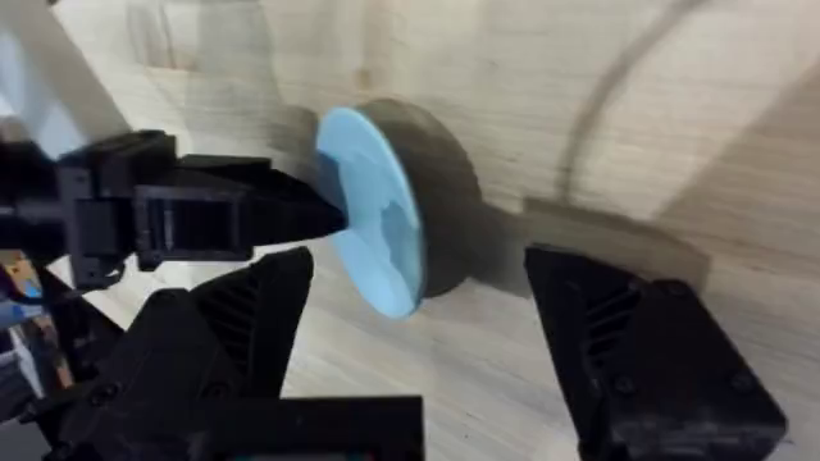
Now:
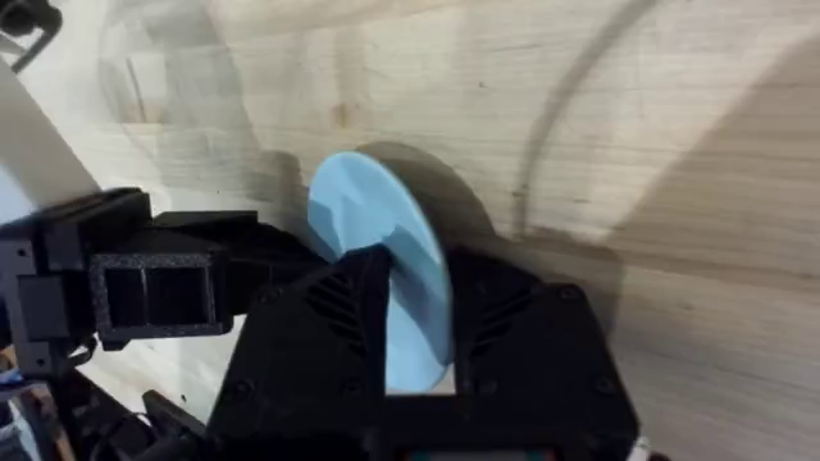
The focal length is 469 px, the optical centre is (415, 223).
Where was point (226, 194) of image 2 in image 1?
[247, 141]
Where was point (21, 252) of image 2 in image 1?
[79, 179]
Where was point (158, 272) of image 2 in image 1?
[193, 204]
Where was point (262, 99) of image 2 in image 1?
[290, 56]
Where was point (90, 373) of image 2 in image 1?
[98, 302]
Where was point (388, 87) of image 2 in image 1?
[410, 56]
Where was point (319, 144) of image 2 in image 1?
[341, 103]
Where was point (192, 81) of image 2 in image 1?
[223, 33]
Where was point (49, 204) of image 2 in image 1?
[96, 139]
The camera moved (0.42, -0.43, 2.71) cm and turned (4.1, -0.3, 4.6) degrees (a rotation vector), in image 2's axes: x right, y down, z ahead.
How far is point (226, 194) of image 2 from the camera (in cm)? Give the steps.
Same point in image 1: (247, 141)
Lens distortion: small
Corrected for the turn = (247, 141) rotated by (-4.1, 0.3, -4.6) degrees = (247, 189)
Disparity in x = 247 - 226 = 21 px
Pixels from centre = 247 - 415 = -168 px
Depth = (focal length * move right - pixels from centre * move ahead) / disparity = (469 * 0.42 - (-168) * 2.71) / 21 = (196.98 - (-455.28)) / 21 = 652.26 / 21 = 31.1 cm
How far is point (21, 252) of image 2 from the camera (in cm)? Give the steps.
Same point in image 1: (79, 179)
Lens distortion: small
Corrected for the turn = (79, 179) rotated by (-4.1, 0.3, -4.6) degrees = (82, 240)
Disparity in x = 82 - 21 = 61 px
Pixels from centre = 82 - 415 = -333 px
Depth = (focal length * move right - pixels from centre * move ahead) / disparity = (469 * 0.42 - (-333) * 2.71) / 61 = (196.98 - (-902.43)) / 61 = 1099.41 / 61 = 18.0 cm
